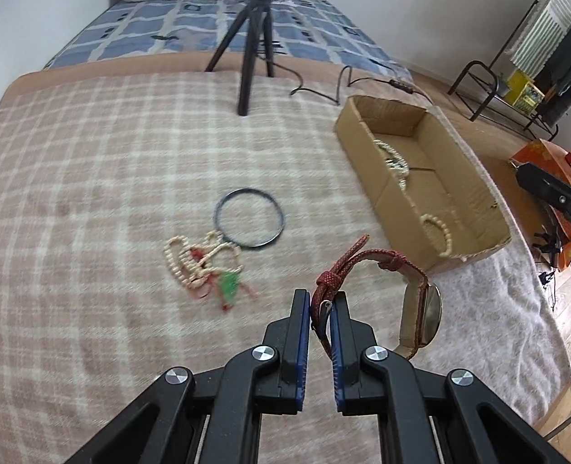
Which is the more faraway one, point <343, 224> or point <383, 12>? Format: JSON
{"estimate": "point <383, 12>"}
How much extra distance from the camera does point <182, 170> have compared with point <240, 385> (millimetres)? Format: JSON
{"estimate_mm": 227}
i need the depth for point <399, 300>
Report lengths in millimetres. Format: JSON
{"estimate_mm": 267}
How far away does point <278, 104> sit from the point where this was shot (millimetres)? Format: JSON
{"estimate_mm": 397}
